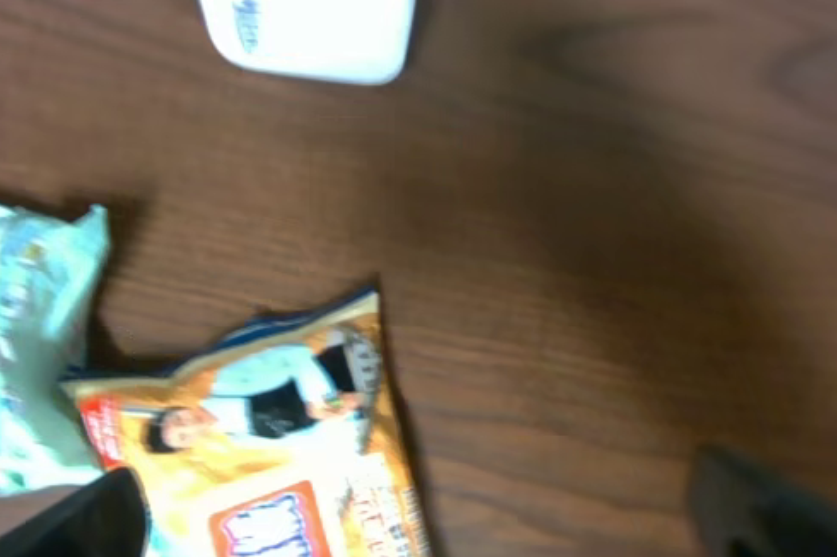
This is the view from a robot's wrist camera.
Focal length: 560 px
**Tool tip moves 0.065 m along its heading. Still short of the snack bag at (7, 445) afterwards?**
yes

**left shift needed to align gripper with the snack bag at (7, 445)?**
yes

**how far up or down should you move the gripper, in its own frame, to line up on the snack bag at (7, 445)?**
down: 0.061 m

